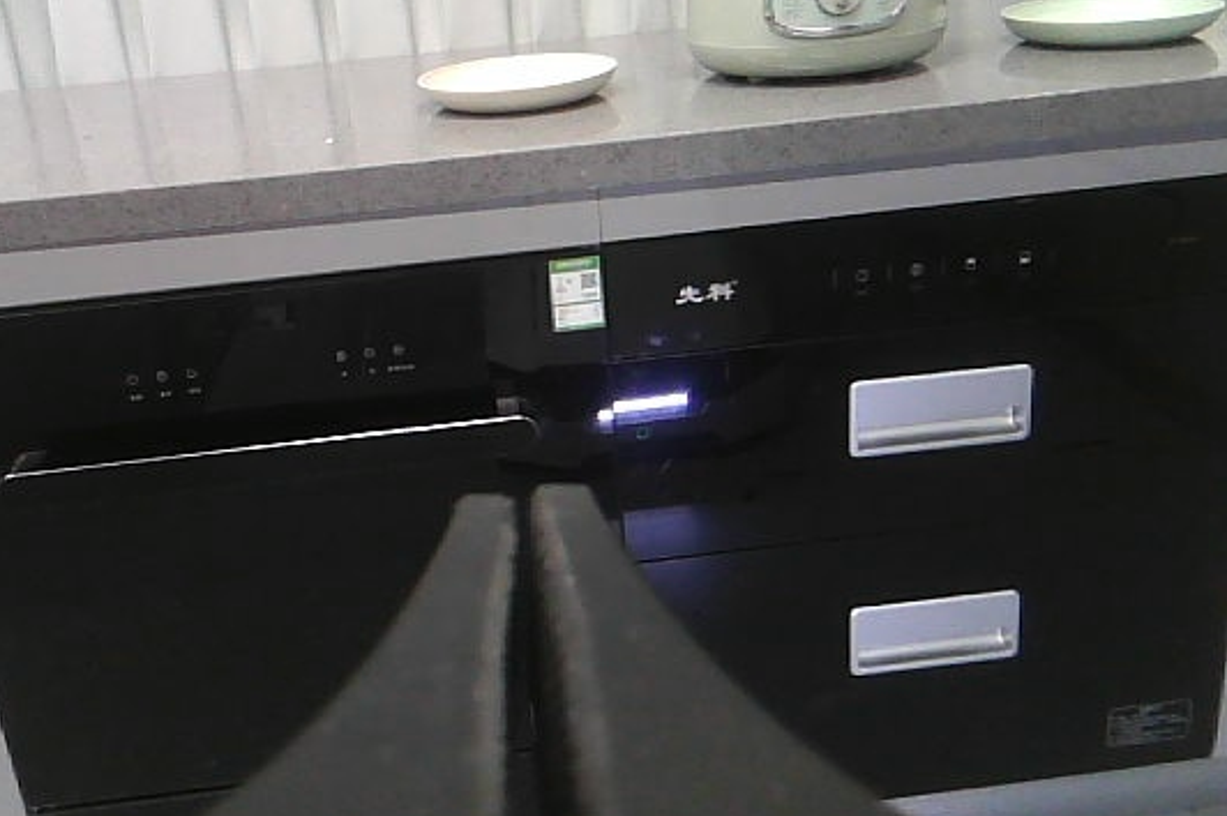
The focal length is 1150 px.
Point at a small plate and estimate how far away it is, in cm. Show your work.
Location: (464, 88)
Opposite edges: (426, 91), (610, 75)
Size in the image = √((610 − 426)² + (91 − 75)²) = 185 px
Actual size ≈ 17.0 cm
Depth = focal length × actual size ÷ size in the image = 1150 × 17.0 ÷ 185 = 105.7 cm
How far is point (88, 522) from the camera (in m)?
1.005
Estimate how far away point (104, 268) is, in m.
0.934
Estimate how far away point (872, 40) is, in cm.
105.6
